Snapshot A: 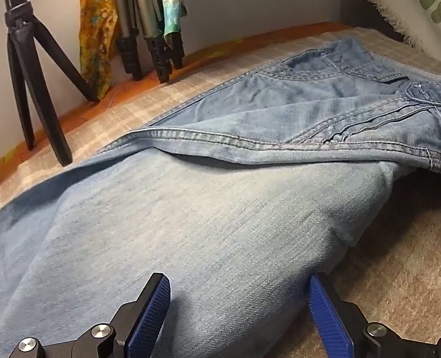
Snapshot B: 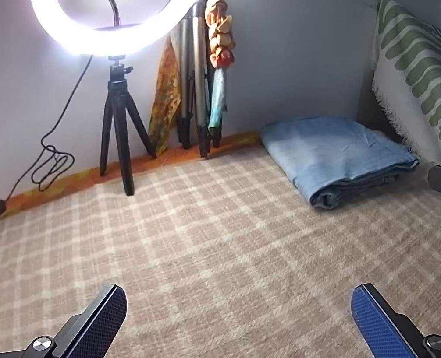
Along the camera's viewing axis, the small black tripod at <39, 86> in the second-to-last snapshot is 20.1 cm out.
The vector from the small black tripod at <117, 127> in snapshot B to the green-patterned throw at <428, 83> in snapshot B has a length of 69.1 cm.
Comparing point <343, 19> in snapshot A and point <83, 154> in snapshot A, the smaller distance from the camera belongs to point <83, 154> in snapshot A.
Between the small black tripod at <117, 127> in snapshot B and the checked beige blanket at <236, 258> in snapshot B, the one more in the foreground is the checked beige blanket.
